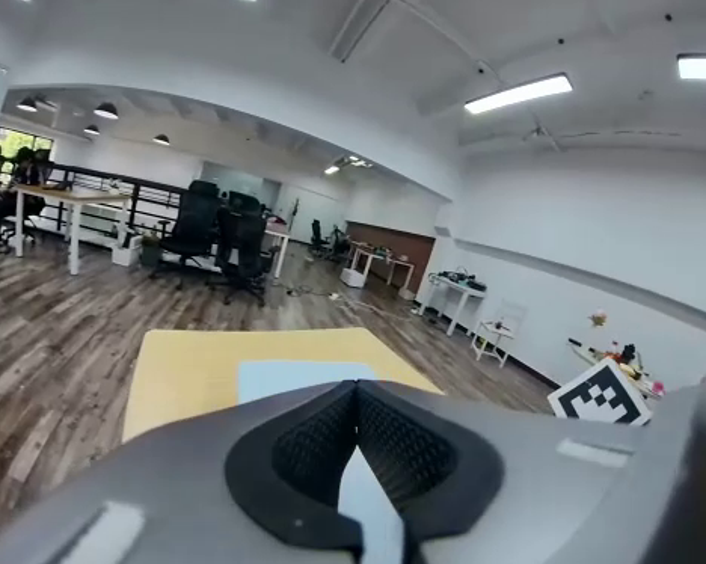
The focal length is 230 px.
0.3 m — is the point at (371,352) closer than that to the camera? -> nope
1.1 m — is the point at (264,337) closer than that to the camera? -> yep
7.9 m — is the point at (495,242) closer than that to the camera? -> yep
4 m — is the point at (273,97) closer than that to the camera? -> yep
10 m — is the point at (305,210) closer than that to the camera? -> yep
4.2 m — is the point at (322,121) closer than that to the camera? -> yep
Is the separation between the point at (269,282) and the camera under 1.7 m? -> nope
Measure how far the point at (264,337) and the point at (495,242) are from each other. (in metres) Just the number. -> 3.70
